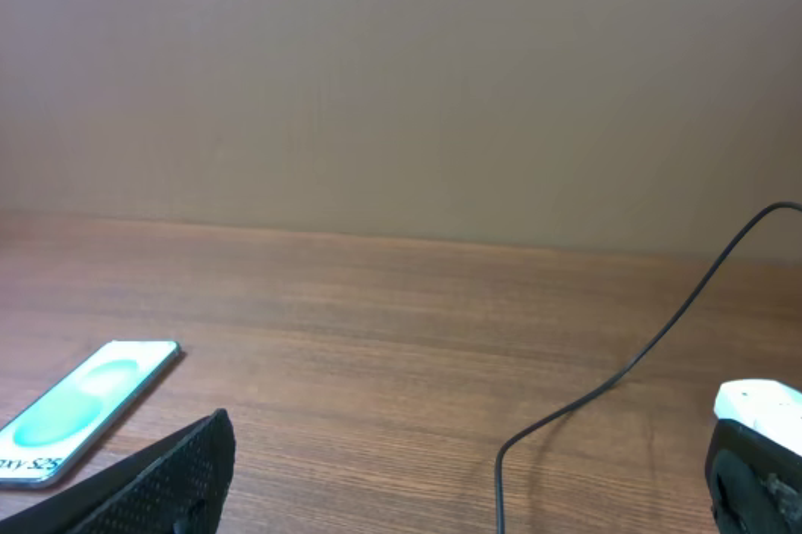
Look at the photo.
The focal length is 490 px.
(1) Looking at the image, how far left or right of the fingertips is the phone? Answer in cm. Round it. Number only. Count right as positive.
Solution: -28
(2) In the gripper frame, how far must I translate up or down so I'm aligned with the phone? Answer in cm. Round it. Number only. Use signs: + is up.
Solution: -17
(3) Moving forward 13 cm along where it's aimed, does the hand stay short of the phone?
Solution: yes
